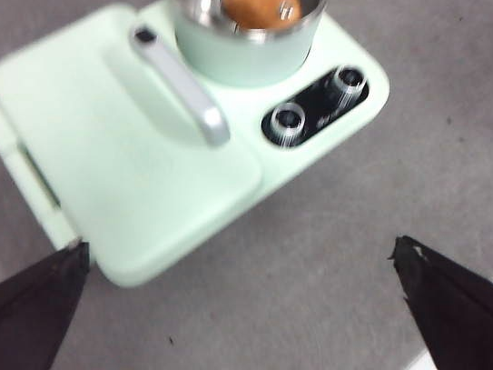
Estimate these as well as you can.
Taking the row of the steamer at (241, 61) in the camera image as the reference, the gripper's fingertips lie below it.
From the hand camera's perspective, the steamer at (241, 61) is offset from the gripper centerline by 15 millimetres up.
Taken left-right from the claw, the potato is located 14 millimetres right.
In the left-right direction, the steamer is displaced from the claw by 3 millimetres left.
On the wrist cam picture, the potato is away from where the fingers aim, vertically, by 67 millimetres up.
